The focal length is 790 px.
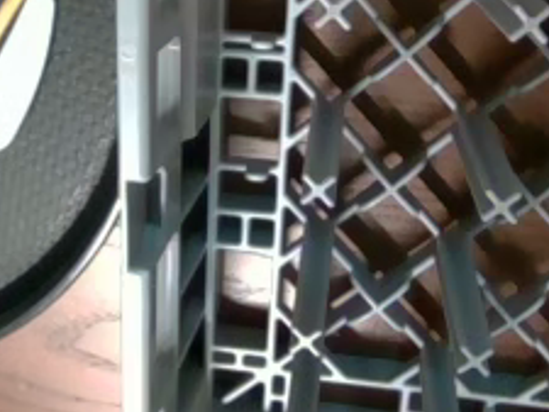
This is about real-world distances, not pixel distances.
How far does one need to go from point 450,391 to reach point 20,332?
205mm

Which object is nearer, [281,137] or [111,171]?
[281,137]

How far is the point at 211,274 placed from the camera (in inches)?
13.47

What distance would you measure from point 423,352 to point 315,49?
0.439 feet

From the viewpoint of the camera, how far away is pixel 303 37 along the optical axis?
0.31 meters

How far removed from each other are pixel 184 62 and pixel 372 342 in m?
0.17

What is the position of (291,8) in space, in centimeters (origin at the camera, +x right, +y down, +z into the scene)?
(0.6, -7.4, 29.0)

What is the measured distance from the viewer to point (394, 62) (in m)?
0.29

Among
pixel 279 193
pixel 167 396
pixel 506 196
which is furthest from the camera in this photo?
pixel 279 193

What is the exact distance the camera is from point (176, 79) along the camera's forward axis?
0.840 ft

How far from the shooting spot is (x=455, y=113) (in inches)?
11.68

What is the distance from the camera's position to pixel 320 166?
0.825ft

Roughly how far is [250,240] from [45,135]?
10.0cm

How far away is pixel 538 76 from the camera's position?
0.28 m

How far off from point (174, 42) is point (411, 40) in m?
0.09

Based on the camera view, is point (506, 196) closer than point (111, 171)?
Yes

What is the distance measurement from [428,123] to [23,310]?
0.20m

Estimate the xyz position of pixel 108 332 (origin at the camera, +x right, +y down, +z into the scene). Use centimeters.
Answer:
(-8.0, 6.1, 38.3)

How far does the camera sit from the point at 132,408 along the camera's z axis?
0.27 meters

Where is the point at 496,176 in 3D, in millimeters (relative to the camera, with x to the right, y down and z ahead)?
(66, -9, 243)

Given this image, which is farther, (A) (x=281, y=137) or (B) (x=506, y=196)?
(A) (x=281, y=137)

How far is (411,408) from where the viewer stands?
14.44 inches

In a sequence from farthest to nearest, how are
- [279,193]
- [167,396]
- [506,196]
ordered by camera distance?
[279,193], [167,396], [506,196]
